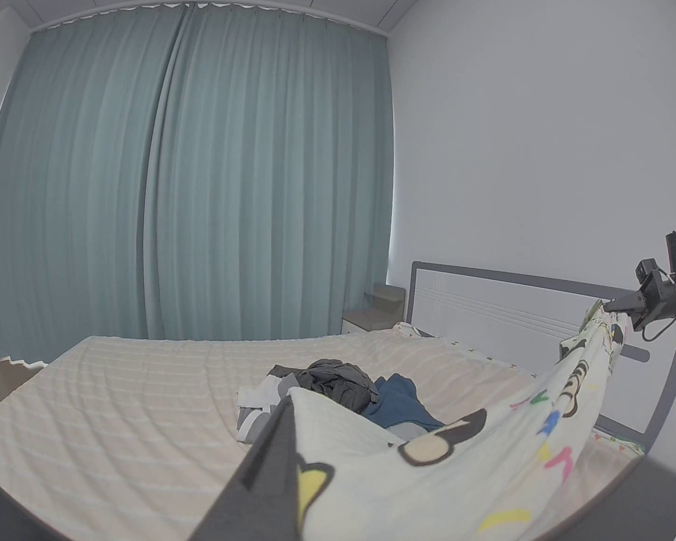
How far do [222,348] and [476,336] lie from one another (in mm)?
1259

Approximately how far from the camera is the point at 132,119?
3.462 feet

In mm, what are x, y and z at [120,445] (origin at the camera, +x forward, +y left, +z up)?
(371, 531, -453)

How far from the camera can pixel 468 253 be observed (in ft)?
4.009

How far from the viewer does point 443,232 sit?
1391 mm

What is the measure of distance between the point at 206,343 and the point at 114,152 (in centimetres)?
135.5

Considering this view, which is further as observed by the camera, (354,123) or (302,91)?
(354,123)

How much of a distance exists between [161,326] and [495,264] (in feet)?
6.337

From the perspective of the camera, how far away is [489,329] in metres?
1.047

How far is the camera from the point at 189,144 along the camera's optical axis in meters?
1.235

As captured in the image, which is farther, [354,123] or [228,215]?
[354,123]

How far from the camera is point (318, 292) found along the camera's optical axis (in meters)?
1.672

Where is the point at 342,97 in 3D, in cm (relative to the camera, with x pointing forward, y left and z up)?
(160.8, -7.1, 130.5)

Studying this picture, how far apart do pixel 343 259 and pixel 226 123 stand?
4.048ft

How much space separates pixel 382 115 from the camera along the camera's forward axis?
176.1 centimetres

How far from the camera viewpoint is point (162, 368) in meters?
0.783

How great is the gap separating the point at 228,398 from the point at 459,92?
6.179 ft

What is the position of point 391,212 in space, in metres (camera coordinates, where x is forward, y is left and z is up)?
(1.881, -0.428, 0.458)

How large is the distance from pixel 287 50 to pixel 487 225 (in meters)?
1.821

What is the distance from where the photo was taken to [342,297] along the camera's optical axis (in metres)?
1.793

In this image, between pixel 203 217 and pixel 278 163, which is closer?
pixel 203 217
